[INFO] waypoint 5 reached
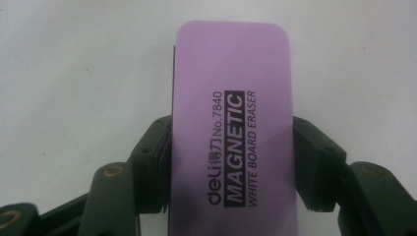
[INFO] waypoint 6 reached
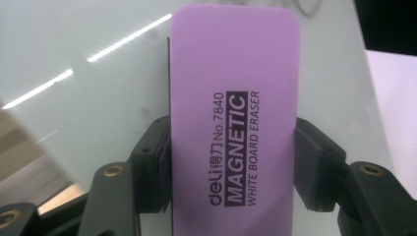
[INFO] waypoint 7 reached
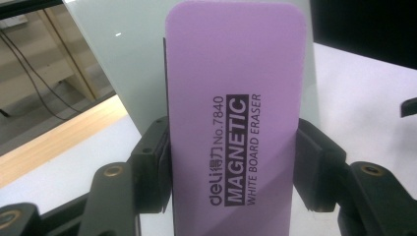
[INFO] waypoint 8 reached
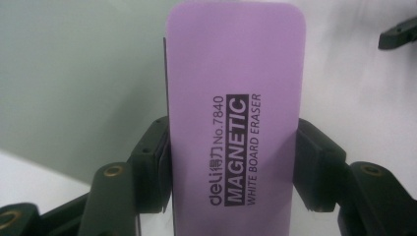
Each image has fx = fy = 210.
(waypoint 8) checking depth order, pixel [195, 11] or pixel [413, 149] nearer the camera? Pixel [195, 11]
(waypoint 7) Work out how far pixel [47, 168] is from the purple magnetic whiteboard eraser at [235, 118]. Roughly 0.352 m
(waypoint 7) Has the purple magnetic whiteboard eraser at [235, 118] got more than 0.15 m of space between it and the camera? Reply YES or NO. NO
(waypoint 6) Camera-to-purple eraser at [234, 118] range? Roughly 0.083 m
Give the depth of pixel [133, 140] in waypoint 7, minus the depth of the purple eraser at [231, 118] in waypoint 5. 0.267 m
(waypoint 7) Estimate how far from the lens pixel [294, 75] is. Roughly 0.078 m
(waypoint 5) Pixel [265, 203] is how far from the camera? Roughly 0.072 m
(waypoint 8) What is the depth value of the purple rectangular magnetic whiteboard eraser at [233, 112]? Roughly 0.079 m
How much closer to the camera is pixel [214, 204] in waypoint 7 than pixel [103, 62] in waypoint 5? 0.030 m
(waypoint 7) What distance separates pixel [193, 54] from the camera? Roughly 0.075 m
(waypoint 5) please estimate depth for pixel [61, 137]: Roughly 0.109 m
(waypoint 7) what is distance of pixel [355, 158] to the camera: Roughly 0.297 m
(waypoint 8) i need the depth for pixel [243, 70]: Roughly 0.077 m
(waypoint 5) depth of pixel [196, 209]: Roughly 0.071 m
